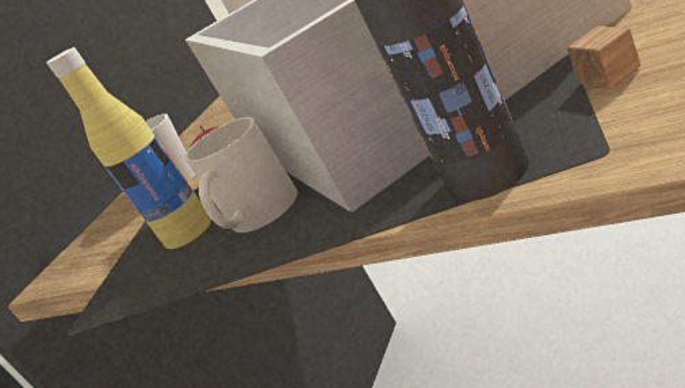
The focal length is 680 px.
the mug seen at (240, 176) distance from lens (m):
0.685
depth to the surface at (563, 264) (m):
1.622
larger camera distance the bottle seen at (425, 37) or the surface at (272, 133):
surface at (272, 133)
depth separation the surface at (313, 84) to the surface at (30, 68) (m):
0.419
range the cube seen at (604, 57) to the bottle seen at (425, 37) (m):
0.203
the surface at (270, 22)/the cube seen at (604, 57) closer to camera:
cube seen at (604, 57)
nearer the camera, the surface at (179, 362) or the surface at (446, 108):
surface at (446, 108)
